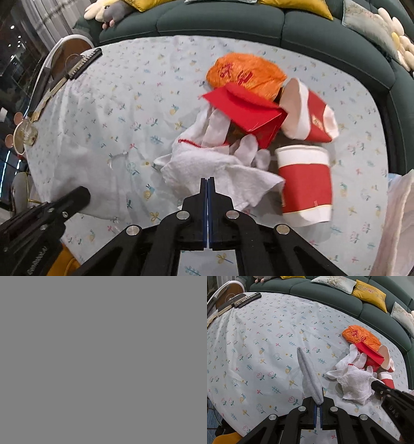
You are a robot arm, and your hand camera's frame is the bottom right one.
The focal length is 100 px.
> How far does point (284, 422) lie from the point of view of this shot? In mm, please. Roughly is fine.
about 67 millimetres
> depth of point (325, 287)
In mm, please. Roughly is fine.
about 727 millimetres
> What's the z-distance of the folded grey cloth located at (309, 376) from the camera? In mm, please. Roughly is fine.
about 104 millimetres
